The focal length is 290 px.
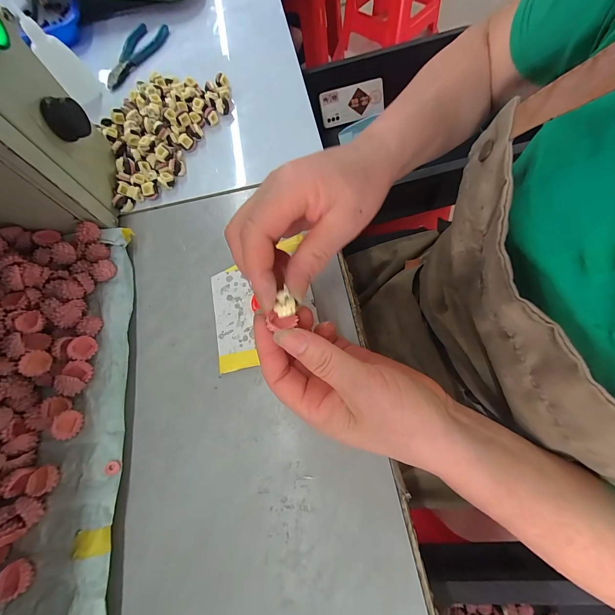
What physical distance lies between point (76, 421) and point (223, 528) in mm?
137

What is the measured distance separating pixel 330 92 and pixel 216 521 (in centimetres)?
86.9

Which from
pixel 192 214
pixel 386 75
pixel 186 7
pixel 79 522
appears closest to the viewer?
pixel 79 522

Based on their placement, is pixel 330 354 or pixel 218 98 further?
pixel 218 98

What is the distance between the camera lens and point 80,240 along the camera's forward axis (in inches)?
10.40

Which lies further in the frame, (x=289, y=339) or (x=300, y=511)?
(x=300, y=511)

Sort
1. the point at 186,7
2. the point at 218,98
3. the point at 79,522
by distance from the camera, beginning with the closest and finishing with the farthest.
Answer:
1. the point at 79,522
2. the point at 218,98
3. the point at 186,7

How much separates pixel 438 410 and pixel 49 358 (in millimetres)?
286

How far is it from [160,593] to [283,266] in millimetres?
243

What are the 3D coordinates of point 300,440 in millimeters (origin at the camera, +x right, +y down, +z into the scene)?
(-5, 102, 218)

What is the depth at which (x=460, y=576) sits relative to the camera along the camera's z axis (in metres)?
0.33

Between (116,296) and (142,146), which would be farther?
(142,146)

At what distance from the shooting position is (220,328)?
252mm

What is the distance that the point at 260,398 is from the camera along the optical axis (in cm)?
23.0

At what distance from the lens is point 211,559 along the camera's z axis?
0.663 ft

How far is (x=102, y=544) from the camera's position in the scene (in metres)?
0.19

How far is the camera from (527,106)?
0.16 m

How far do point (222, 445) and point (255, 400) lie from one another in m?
0.04

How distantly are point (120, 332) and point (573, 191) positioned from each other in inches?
13.36

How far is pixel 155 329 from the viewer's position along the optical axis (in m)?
0.26

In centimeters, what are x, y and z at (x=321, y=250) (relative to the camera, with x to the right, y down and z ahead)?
(0.9, -3.5, 17.6)

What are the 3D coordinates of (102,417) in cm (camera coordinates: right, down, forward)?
(-15.9, 8.6, 22.2)

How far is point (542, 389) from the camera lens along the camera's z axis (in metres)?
0.17
